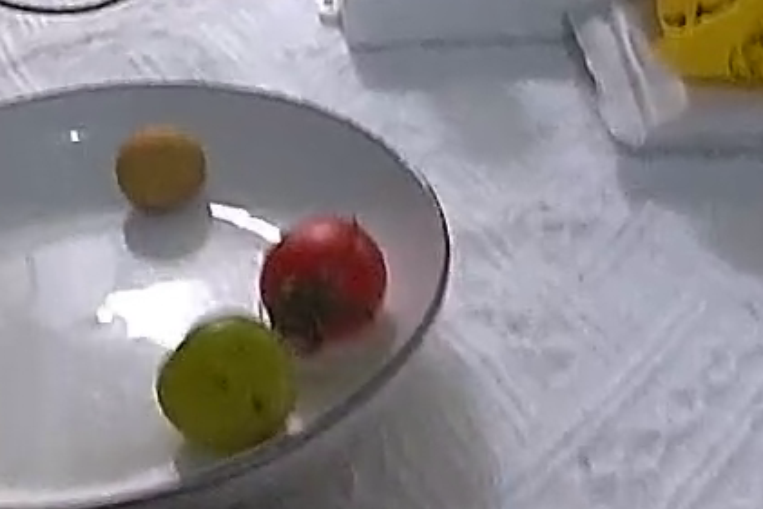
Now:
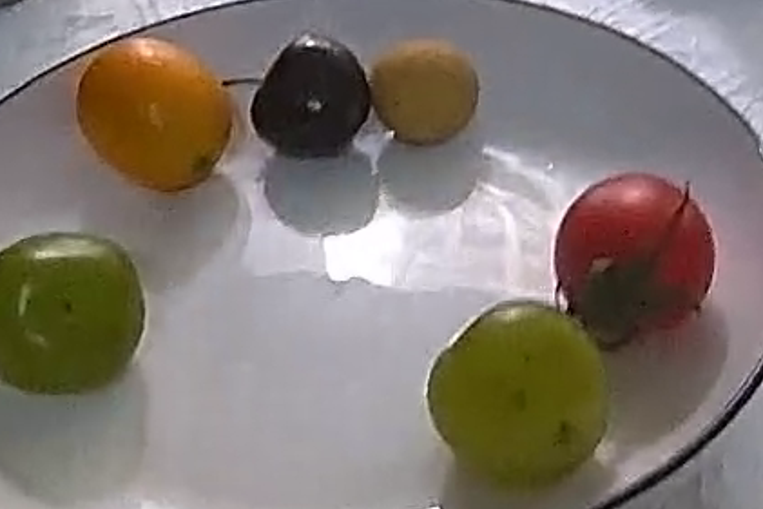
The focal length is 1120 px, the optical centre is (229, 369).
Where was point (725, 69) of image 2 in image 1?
[423, 136]
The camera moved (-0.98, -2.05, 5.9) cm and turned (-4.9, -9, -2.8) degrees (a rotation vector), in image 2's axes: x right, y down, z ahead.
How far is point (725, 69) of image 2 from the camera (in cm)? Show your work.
Same point in image 1: (423, 136)
Lens distortion: too large to triangulate
Estimated depth ≈ 26.7 cm
